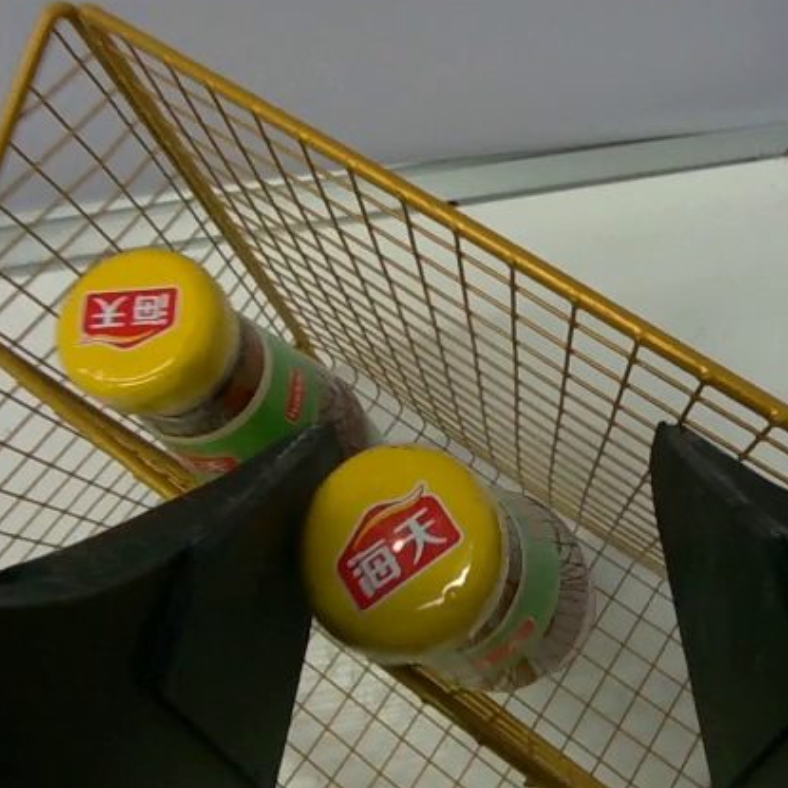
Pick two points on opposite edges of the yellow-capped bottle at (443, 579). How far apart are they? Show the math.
True span ≈ 2.9 cm
Edge pixels: (402, 661), (489, 488)
Apparent span = √((489 - 402)² + (661 - 488)²) = 194 px
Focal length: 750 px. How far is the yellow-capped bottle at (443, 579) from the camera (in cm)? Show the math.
Depth = focal length × true span / apparent span = 750 × 2.9 / 194 = 11.2 cm
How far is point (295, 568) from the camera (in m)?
0.12
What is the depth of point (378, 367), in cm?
36.9
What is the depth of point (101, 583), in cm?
7.1
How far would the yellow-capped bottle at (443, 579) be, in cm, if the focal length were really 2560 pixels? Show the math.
Depth = focal length × true span / apparent span = 2560 × 2.9 / 194 = 38.3 cm
